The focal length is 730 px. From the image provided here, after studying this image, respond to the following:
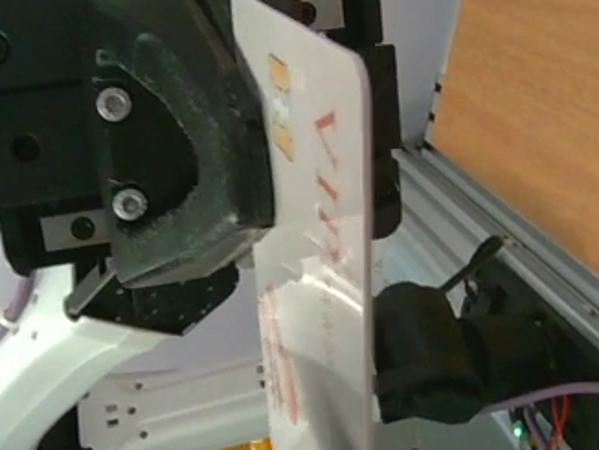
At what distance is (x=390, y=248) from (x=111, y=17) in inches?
26.24

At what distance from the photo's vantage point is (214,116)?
3.86 inches

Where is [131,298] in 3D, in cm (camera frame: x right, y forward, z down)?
(-7.2, 30.5, 3.1)

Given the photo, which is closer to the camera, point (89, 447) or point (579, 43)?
point (89, 447)

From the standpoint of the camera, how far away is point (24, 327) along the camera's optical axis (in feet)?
1.13

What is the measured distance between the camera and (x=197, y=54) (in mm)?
111

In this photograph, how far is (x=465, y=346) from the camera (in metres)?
0.49

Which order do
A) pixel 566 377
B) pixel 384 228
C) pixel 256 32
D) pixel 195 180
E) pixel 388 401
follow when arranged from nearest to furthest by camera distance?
pixel 256 32 → pixel 195 180 → pixel 384 228 → pixel 388 401 → pixel 566 377

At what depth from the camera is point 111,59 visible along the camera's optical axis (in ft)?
0.45

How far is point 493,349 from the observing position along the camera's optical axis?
49.6 centimetres

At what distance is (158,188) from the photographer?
0.495 feet

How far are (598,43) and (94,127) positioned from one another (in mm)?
427

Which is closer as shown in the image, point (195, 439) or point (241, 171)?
point (241, 171)

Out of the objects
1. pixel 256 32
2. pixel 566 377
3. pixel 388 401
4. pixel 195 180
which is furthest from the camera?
pixel 566 377

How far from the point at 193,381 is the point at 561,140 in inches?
12.11

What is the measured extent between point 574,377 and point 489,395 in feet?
0.19

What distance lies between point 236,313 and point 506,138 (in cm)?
38.9

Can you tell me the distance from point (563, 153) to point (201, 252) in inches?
17.96

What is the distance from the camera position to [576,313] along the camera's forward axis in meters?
0.51

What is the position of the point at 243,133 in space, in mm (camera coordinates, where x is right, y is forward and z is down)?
(-7, 94, -12)

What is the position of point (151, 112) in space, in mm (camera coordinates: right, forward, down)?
(-30, 147, -23)

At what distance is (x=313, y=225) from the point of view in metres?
0.08

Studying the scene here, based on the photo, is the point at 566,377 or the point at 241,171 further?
the point at 566,377
